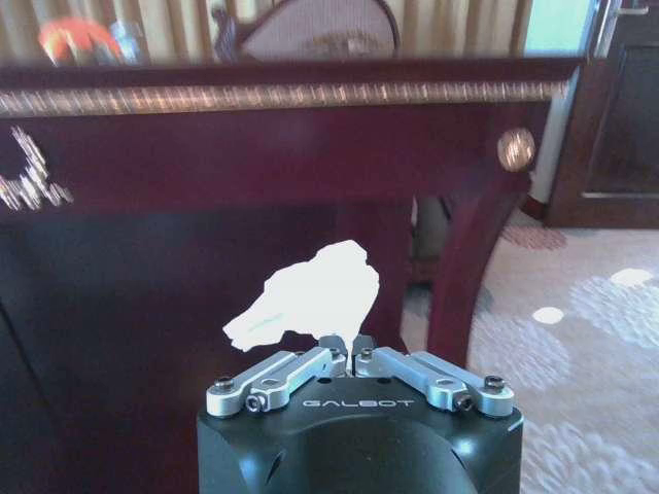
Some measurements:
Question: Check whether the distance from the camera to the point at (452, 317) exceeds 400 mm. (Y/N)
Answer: Y

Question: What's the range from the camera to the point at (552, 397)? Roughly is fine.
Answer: around 1038 mm

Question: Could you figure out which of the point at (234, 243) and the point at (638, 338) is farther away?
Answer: the point at (638, 338)

